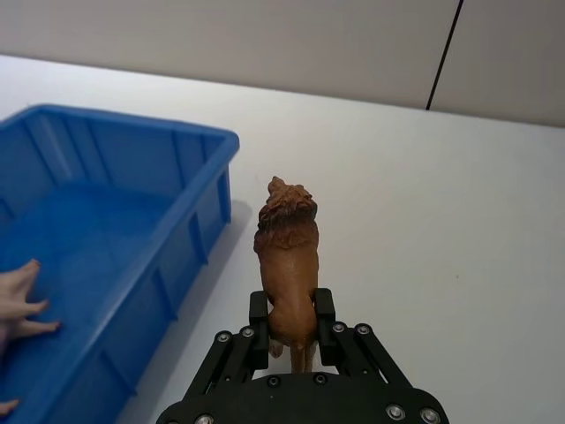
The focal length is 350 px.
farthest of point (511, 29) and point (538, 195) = point (511, 29)
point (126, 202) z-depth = 298 millimeters
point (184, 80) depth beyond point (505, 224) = 202 millimeters
